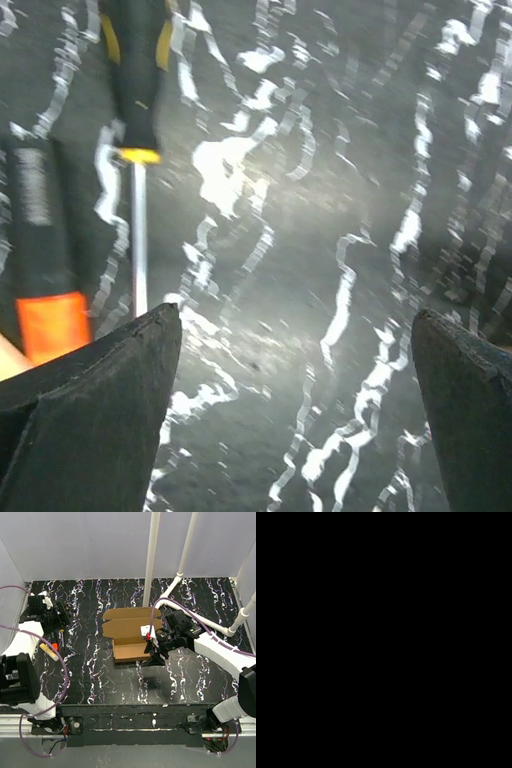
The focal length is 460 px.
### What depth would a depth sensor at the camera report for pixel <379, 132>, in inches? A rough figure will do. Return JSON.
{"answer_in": 11}

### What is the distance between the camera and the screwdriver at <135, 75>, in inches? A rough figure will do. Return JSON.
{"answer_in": 8}

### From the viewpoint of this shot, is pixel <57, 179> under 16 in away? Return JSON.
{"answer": true}

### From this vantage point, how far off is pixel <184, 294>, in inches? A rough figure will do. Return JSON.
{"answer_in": 10}

